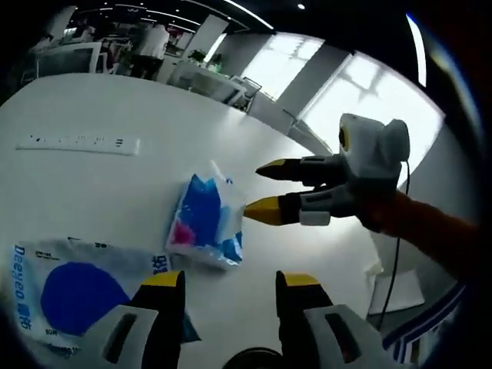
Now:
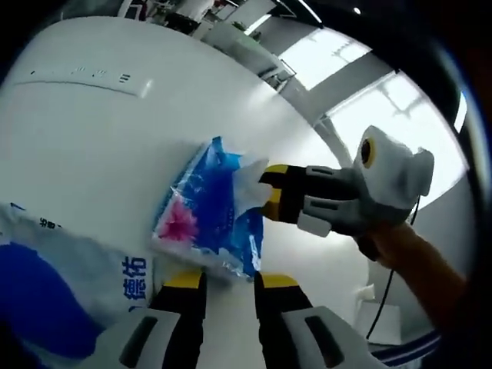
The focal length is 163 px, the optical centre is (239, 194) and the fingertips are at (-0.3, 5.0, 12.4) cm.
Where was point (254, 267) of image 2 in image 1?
[238, 254]
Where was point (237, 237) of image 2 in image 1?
[226, 235]
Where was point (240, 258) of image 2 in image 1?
[227, 250]
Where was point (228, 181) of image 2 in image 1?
[214, 199]
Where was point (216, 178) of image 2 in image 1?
[204, 200]
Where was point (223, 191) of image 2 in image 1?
[211, 206]
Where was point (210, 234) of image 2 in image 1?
[205, 234]
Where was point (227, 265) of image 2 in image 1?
[220, 256]
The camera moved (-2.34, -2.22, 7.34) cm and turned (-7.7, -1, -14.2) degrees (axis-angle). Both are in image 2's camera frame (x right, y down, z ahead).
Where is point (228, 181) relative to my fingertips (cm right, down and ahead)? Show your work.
In image 1: (214, 199)
Lens distortion: too large to triangulate
Depth by eye: about 16.3 cm
Right of the camera = (x - centre x) * depth / focal length = (228 - 239) * 16.3 / 163 = -1.1 cm
Down from the camera = (y - centre y) * depth / focal length = (181 - 194) * 16.3 / 163 = -1.3 cm
From the fingertips = (right, down, depth) - fingertips = (-1.1, -1.3, 16.3) - (-0.3, 5.0, 12.4) = (-0.8, -6.3, 3.9) cm
Is that point where the fingertips would close? no
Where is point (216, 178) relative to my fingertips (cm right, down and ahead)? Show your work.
In image 1: (204, 200)
Lens distortion: small
Without the rotation = (204, 200) rotated by (7.7, 1, 14.2) degrees = (209, 170)
Disparity in y = 170 - 178 = -8 px, too small to triangulate
Depth by eye: about 15.4 cm
Right of the camera = (x - centre x) * depth / focal length = (216 - 239) * 15.4 / 163 = -2.2 cm
Down from the camera = (y - centre y) * depth / focal length = (178 - 194) * 15.4 / 163 = -1.5 cm
From the fingertips = (right, down, depth) - fingertips = (-2.2, -1.5, 15.4) - (-0.3, 5.0, 12.4) = (-1.9, -6.5, 3.0) cm
Is that point where the fingertips would close? no
